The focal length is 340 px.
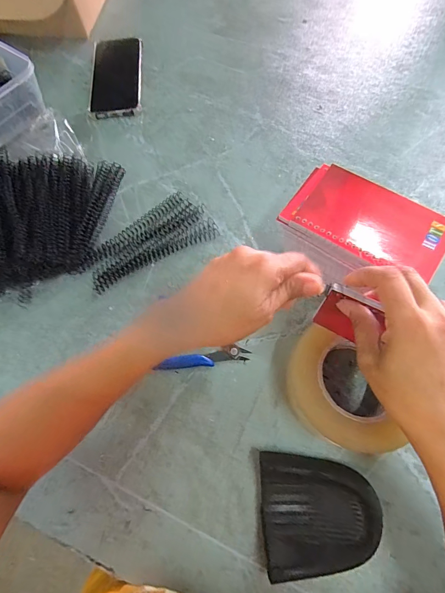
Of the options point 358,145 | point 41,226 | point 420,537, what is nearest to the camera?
point 420,537

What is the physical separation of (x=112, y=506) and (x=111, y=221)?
33.4 cm

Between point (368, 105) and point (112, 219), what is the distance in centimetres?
42.4

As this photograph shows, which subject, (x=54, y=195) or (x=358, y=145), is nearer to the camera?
(x=54, y=195)

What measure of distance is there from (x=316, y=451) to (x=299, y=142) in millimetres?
413

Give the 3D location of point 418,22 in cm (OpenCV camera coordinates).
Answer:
(34.5, -48.4, 59.8)

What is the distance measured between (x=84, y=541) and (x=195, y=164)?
470 mm

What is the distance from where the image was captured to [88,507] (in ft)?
1.117

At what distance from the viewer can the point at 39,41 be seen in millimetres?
631

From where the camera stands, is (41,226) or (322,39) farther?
(322,39)

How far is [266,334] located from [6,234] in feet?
1.046

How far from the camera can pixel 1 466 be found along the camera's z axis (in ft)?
0.840

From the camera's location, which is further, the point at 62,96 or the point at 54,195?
the point at 62,96

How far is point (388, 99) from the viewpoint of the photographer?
52.4 cm

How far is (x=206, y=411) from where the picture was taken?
363mm

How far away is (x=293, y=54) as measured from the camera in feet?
1.881

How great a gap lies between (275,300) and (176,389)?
0.186m

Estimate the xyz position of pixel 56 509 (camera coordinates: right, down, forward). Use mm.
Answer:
(-167, 214, 341)

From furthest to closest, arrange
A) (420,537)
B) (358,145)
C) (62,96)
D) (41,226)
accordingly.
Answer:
(62,96) → (358,145) → (41,226) → (420,537)

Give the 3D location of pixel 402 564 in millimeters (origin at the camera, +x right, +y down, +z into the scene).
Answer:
(164, 244, 308)

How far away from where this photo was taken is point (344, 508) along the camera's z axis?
1.030 ft

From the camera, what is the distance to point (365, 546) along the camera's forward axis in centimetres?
29.9

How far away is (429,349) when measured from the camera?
0.207 metres
